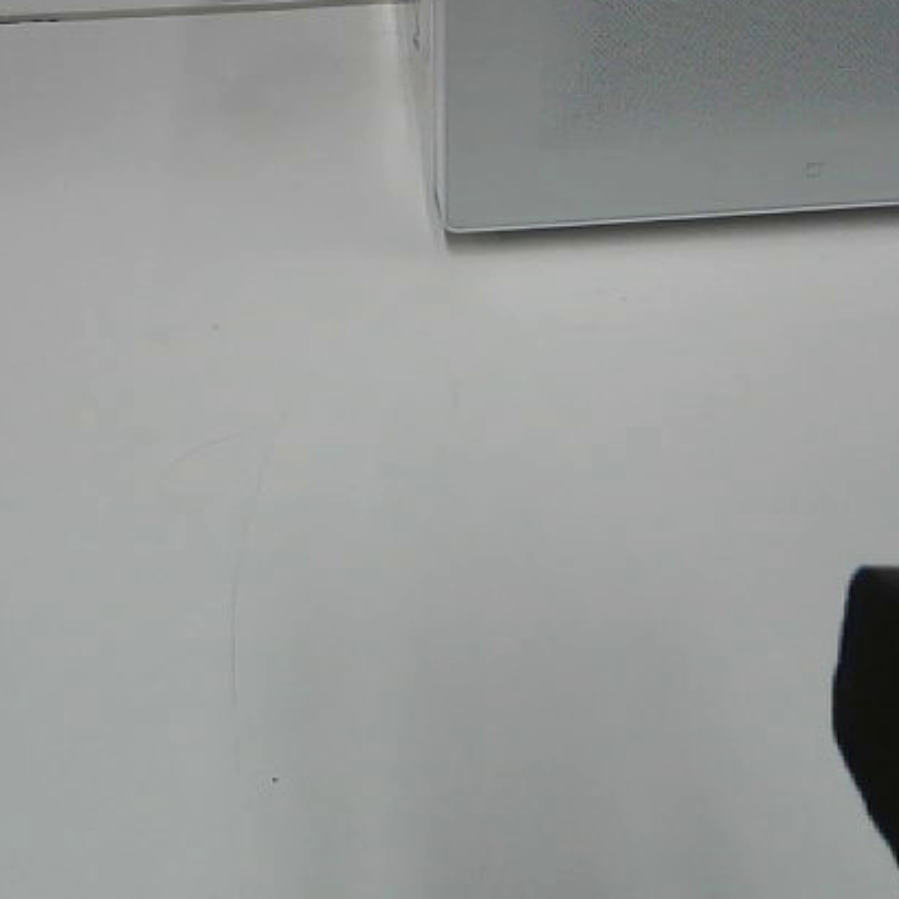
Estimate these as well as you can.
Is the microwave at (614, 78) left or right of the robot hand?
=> right
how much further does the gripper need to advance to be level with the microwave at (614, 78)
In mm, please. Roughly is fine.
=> 386
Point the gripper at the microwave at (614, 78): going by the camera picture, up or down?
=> up
